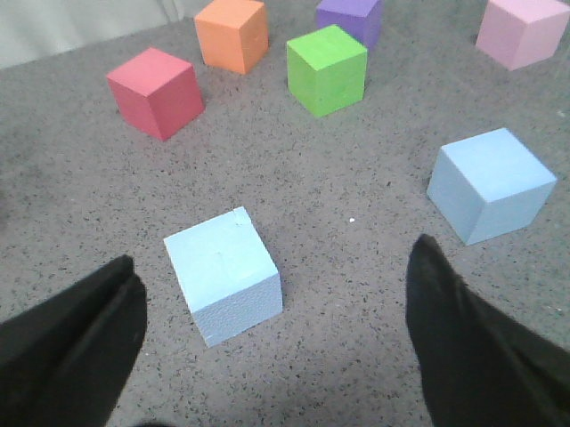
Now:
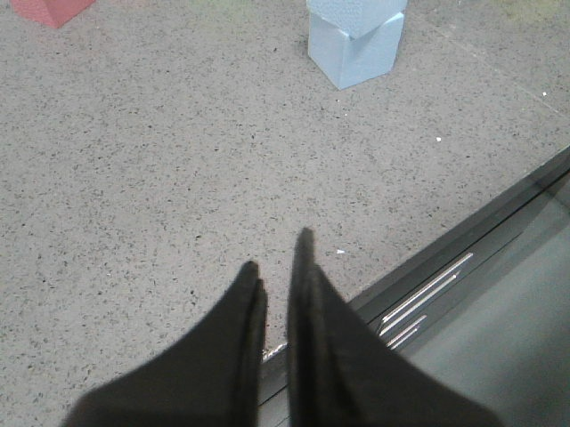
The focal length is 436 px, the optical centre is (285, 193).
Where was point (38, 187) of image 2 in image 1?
hidden
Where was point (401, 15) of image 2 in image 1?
[554, 180]
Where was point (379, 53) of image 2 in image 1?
[520, 214]
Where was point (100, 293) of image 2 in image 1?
out of view
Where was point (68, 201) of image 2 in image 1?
[160, 364]
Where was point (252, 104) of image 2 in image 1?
[363, 255]
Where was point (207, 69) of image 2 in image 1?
[314, 204]
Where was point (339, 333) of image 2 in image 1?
on the gripper
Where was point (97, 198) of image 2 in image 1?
[191, 365]
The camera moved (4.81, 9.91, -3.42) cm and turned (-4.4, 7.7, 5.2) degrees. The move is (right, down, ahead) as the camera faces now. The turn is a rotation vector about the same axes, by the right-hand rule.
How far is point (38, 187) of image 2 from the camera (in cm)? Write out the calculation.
Match in image 1: hidden, so can't triangulate
Estimated depth ≈ 34.3 cm
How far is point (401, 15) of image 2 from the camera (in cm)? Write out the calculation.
Match in image 1: (554, 180)
Lens distortion: small
Without the rotation = (554, 180) rotated by (4.4, -7.7, -5.2) degrees = (477, 128)
Shift in y = 128 − 15 = 113 px
Pixels from centre = 128 − 193 = -65 px
Depth = (focal length × move down − pixels from centre × move ahead) / shift = (436 × 9.91 − (-65) × (-3.42)) / 113 = (4320.76 − 222.3) / 113 = 4098.46 / 113 = 36.3 cm
